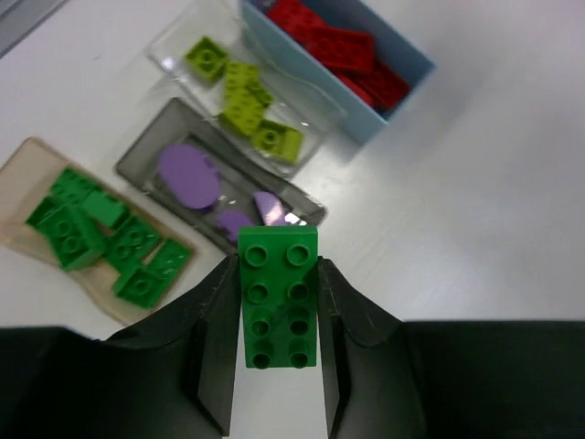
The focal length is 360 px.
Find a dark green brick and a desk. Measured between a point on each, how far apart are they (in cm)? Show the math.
Dark green brick: at (277, 296), depth: about 14.5 cm
Desk: at (475, 211), depth: about 37.9 cm
Gap across the image: about 20.3 cm
Depth gap = 37.9 - 14.5 = 23.4 cm
Total distance = sqrt(gap across the image^2 + depth gap^2) = sqrt(20.3^2 + 23.4^2) = 31.0 cm
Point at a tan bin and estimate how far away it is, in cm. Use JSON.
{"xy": [32, 161], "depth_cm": 33.7}
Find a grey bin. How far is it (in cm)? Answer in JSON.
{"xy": [175, 119], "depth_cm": 30.6}
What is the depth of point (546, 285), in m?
0.38
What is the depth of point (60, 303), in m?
0.33
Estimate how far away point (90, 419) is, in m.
0.04
